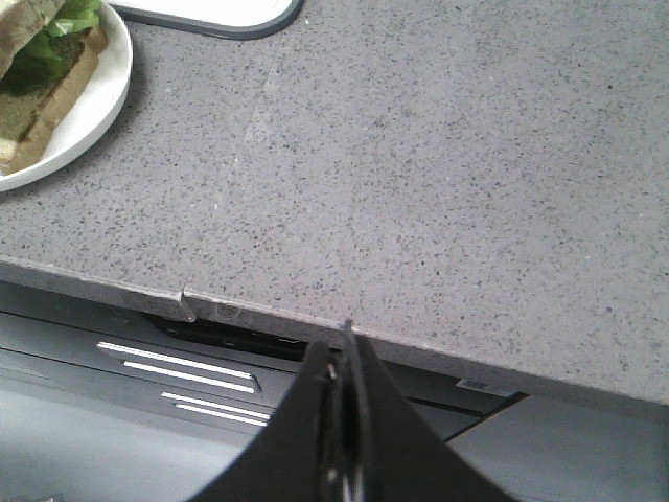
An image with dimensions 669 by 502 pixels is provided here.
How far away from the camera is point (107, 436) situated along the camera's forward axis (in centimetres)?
112.5

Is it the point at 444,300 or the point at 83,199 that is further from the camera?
the point at 83,199

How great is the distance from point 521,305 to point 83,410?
113.6 cm

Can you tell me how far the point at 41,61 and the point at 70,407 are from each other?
1.045m

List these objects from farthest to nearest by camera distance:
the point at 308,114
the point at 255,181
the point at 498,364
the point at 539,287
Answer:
the point at 308,114
the point at 255,181
the point at 539,287
the point at 498,364

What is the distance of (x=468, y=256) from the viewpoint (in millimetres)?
297

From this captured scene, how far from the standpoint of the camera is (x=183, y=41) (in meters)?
0.375

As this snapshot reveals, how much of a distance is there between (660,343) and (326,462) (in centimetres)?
26.9

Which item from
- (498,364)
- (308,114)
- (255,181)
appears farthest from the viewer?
(308,114)

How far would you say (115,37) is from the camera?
0.356 meters

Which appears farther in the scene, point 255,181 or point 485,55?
point 485,55

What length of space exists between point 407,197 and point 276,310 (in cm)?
10.6

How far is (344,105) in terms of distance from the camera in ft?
1.146

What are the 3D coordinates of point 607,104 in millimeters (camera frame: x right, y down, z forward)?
(189, -92, 355)

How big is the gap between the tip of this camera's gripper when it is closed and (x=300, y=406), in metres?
0.033

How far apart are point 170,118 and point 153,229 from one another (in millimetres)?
84

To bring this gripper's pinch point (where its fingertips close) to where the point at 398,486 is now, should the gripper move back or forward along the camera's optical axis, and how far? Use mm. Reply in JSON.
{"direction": "back", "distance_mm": 54}

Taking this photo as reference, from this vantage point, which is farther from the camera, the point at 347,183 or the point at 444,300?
the point at 347,183

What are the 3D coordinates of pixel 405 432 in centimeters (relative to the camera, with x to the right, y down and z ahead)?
(1.1, 2.8, 7.6)

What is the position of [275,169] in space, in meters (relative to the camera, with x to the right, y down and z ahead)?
(-0.035, -0.043, 0.322)

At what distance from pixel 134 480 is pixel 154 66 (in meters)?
0.996

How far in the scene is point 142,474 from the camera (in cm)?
108.9

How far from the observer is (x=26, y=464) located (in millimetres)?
1090

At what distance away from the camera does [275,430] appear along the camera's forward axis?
3.07 inches

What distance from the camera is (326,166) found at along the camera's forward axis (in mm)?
325

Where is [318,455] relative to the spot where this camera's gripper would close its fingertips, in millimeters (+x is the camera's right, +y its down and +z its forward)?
(-5, -2, -45)

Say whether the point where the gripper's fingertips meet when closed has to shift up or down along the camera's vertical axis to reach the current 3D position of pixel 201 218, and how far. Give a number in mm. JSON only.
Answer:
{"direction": "up", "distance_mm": 44}
